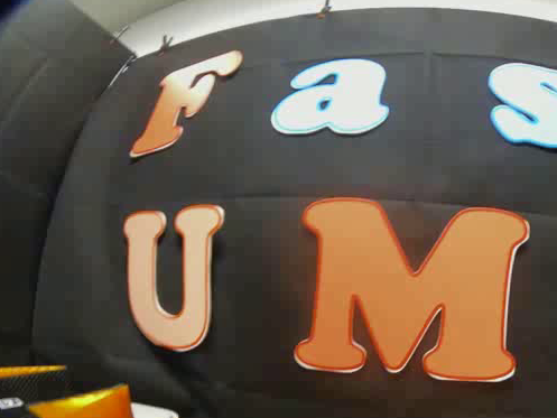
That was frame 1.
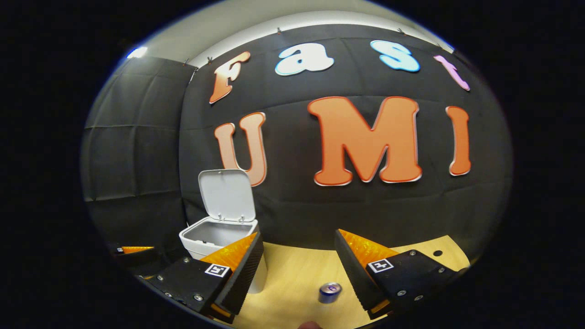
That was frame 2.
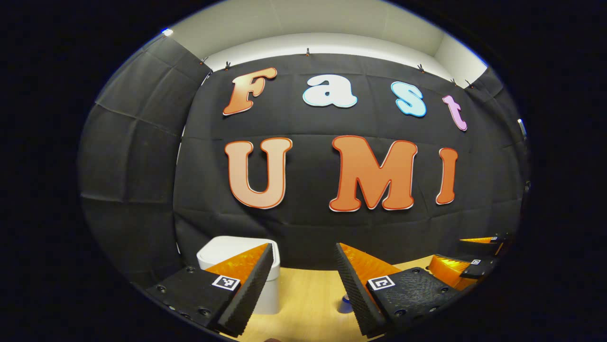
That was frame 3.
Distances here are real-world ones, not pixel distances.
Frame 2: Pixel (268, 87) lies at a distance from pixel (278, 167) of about 37.4 cm.
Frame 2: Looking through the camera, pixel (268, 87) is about 50.6 cm away.
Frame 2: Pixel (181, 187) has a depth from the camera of 68.6 cm.
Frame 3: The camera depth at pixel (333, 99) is 60.5 cm.
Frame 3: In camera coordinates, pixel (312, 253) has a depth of 61.9 cm.
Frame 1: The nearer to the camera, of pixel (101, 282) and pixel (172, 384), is pixel (172, 384).
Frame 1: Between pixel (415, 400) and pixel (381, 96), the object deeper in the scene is pixel (381, 96).
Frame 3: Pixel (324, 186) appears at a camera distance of 58.3 cm.
